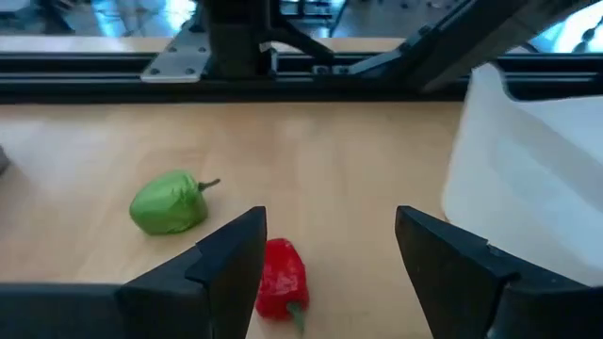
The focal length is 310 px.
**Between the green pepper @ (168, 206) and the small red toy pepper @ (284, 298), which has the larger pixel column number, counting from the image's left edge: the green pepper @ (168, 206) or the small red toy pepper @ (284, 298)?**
the small red toy pepper

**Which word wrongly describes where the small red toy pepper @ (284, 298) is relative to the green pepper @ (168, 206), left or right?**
left

